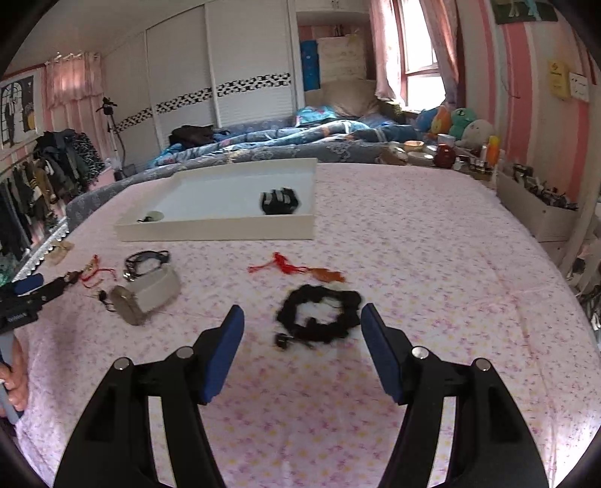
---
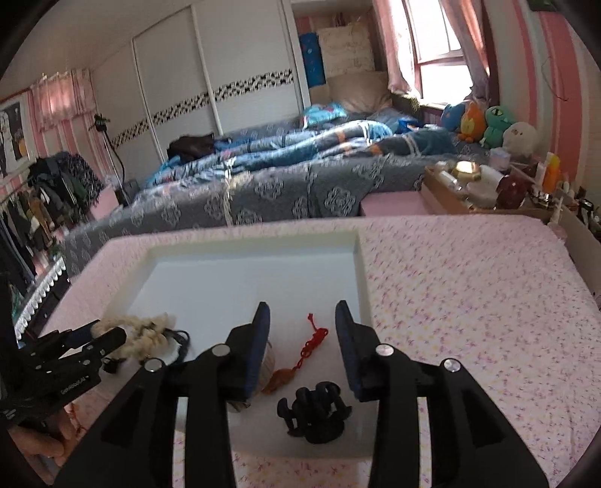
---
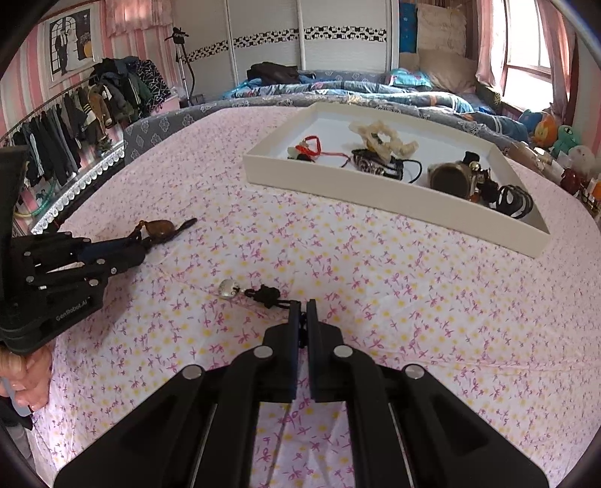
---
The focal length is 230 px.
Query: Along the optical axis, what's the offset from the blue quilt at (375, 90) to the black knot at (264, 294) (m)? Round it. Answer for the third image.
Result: -1.0
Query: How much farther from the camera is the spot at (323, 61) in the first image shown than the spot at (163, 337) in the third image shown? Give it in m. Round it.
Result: 1.9
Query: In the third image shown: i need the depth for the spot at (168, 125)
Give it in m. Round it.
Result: 0.9
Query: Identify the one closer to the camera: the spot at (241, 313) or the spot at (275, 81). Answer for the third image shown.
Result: spot at (241, 313)
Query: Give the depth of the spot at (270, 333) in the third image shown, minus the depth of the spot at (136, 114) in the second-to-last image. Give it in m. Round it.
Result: -2.0
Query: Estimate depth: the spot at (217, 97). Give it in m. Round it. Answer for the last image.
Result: 2.6
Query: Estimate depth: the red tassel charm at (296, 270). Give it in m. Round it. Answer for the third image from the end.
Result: 0.2
